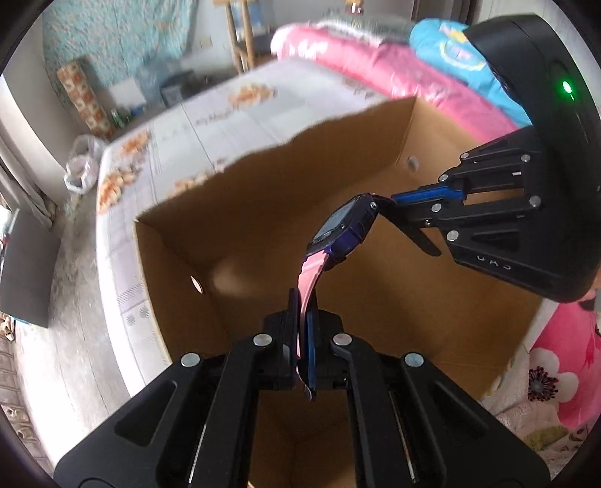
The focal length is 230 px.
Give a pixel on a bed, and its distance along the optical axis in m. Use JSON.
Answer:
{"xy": [210, 124], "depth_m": 0.366}

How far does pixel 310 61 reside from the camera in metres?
0.458

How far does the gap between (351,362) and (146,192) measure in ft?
1.210

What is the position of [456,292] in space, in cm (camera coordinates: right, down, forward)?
(17.3, 5.9, 21.1)

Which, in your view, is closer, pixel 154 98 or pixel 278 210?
pixel 278 210

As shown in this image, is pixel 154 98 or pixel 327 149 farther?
pixel 154 98

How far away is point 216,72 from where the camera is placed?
143.6 cm

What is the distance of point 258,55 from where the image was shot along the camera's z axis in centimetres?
68.0

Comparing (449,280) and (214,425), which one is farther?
(449,280)

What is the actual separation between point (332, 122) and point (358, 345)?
0.178 m

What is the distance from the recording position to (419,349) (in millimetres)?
190

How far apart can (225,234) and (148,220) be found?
78 millimetres

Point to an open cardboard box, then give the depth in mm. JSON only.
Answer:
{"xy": [263, 210], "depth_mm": 220}

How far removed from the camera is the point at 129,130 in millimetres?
1172

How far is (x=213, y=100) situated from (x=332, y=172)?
0.377m

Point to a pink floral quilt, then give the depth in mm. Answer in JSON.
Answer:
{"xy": [379, 71], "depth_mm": 379}

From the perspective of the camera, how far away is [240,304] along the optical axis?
21.9 cm

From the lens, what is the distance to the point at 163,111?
3.996ft

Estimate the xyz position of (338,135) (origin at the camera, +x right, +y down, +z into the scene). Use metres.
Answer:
(0.033, -0.096, 0.197)

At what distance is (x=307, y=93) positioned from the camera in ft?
1.269
